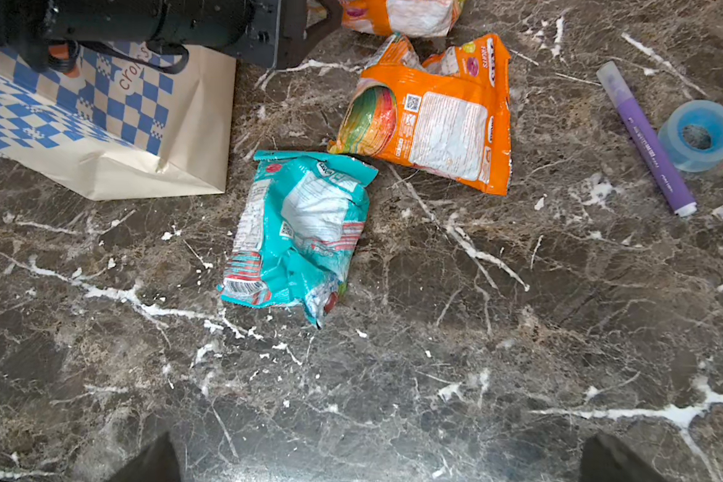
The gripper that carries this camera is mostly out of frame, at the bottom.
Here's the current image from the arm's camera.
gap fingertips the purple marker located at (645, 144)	33.6 centimeters
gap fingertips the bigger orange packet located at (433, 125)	27.4 centimeters
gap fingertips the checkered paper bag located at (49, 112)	30.5 centimeters
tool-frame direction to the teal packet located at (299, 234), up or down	down
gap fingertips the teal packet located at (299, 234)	25.2 centimeters
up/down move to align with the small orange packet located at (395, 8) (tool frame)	8.2 centimeters up
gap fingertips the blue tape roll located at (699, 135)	36.3 centimeters
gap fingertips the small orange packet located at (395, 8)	34.6 centimeters
